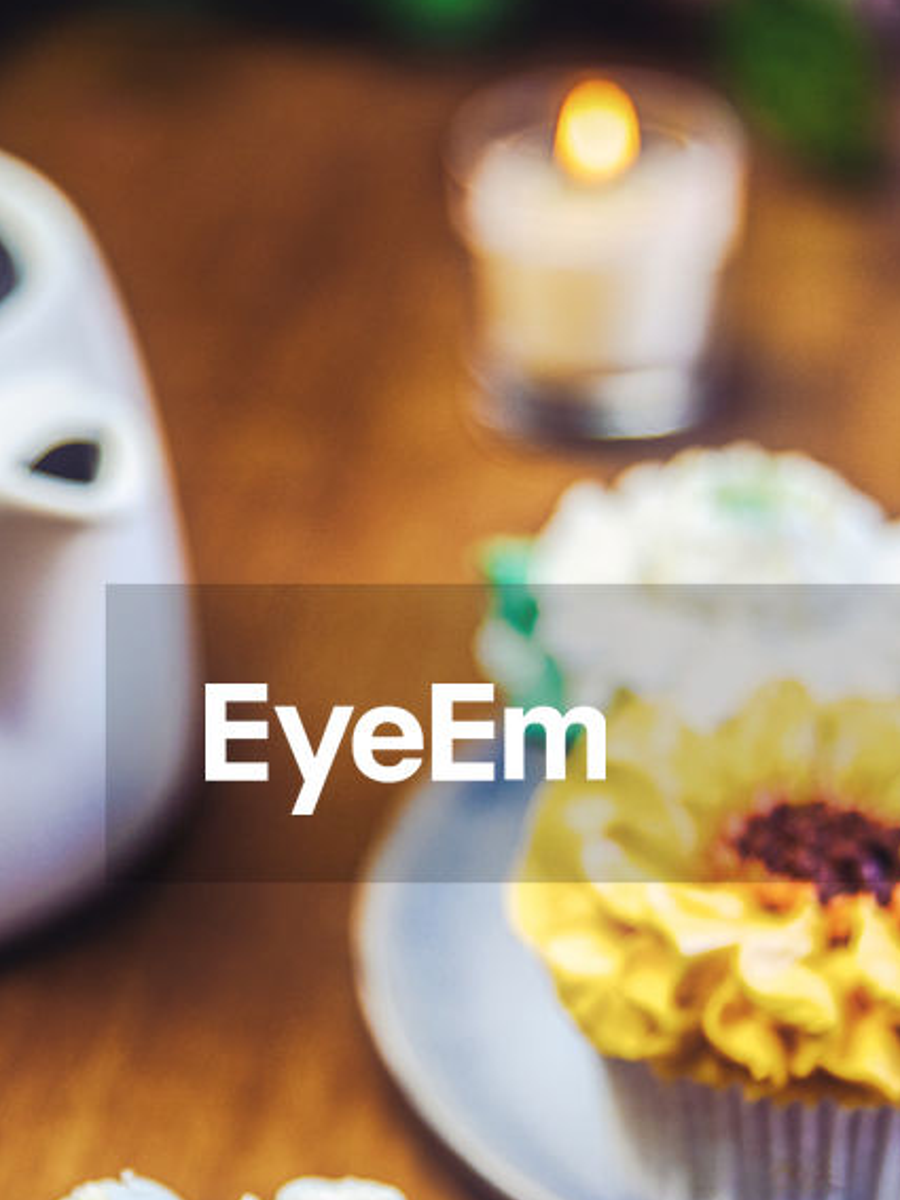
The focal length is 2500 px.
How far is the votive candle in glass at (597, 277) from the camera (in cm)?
83.1
